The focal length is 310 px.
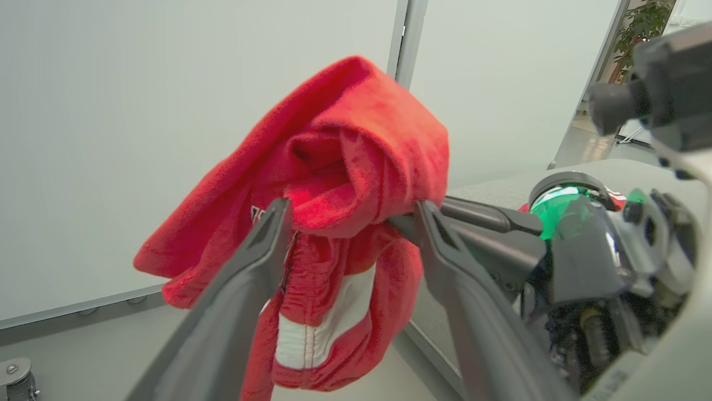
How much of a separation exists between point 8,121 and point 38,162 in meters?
0.067

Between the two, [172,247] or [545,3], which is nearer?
[172,247]

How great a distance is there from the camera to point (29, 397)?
1.388 feet

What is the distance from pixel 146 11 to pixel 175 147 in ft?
0.691

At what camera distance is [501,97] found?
951mm

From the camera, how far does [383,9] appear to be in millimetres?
618

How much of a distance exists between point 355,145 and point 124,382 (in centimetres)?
66.1

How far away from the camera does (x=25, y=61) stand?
362 millimetres

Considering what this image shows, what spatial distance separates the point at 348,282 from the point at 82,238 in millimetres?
589

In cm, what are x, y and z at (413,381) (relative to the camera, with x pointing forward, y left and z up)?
(61.4, -11.4, -35.7)

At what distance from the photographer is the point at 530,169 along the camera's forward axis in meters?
1.269

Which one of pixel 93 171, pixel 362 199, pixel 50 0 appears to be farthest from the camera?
pixel 93 171

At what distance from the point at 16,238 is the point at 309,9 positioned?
620mm

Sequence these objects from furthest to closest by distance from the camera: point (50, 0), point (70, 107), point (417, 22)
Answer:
point (417, 22) > point (70, 107) > point (50, 0)

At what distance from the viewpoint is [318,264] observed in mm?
132

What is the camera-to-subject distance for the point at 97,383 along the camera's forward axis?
50.2 cm

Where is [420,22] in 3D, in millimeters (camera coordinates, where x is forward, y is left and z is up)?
(678, -145, 400)

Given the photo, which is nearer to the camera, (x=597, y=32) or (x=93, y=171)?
(x=93, y=171)

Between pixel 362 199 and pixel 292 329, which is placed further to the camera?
pixel 292 329

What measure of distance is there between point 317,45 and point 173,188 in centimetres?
38.2

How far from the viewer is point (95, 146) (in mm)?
452

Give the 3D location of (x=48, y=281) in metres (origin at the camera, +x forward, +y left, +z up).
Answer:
(0.497, 0.536, -0.143)

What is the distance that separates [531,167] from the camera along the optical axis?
4.156ft
